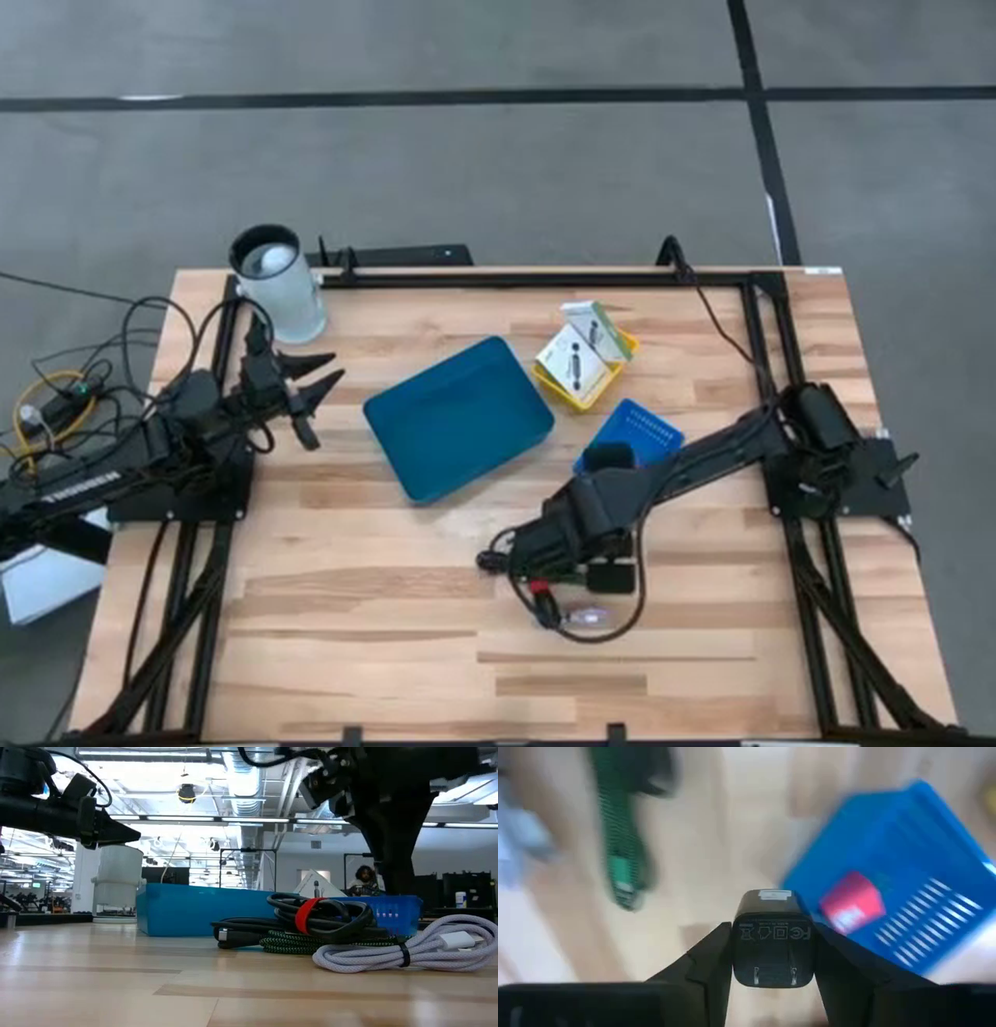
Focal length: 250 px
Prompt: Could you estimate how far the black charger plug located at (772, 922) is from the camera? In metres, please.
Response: 0.09

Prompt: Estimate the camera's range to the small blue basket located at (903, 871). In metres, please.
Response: 0.22

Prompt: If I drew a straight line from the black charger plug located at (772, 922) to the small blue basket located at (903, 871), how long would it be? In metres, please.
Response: 0.19

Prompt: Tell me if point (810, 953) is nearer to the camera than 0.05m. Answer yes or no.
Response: No

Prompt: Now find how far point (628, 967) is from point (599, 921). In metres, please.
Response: 0.05

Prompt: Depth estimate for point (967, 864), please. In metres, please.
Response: 0.17

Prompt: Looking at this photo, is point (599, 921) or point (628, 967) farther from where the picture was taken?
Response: point (628, 967)

